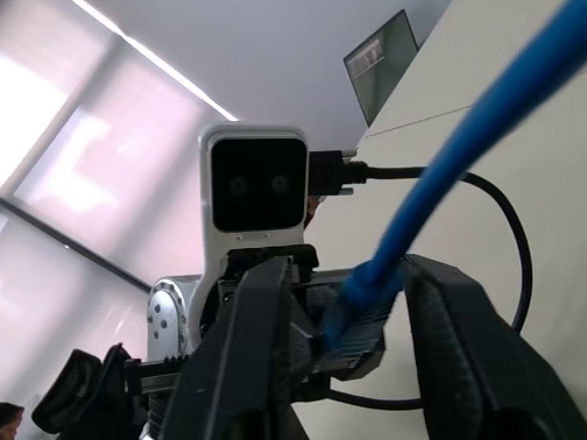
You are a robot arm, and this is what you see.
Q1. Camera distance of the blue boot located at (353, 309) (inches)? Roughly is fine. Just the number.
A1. 4

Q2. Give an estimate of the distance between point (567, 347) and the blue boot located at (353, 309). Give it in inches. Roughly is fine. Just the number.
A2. 8

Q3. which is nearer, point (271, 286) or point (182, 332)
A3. point (271, 286)

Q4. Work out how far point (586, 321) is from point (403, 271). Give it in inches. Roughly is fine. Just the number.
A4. 8

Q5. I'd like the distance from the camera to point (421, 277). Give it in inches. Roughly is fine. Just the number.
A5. 3

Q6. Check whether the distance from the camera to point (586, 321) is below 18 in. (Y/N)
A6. Y

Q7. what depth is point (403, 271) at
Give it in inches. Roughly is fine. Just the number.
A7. 3

